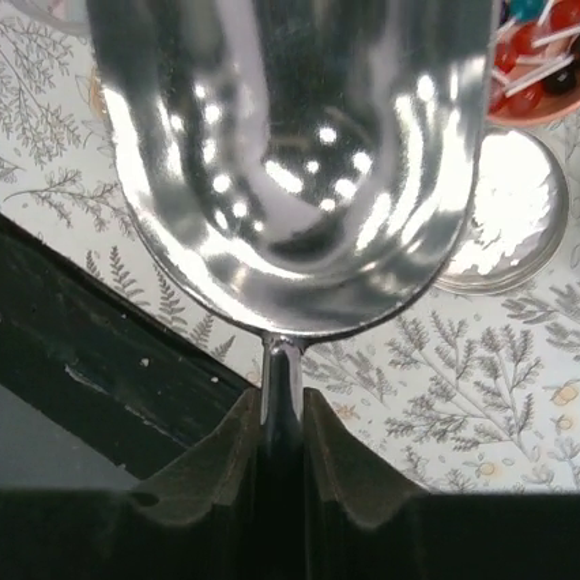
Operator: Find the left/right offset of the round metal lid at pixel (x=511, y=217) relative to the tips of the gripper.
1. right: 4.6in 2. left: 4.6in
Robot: 1
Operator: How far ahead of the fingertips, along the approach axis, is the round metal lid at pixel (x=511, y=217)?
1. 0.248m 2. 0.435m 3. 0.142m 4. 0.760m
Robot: 3
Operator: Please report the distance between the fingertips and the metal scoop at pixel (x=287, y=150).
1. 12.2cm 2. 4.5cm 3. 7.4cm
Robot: 3
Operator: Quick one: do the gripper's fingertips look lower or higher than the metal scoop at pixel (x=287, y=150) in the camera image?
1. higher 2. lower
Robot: 2
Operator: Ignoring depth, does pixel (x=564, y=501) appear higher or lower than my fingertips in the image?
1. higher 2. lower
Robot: 2
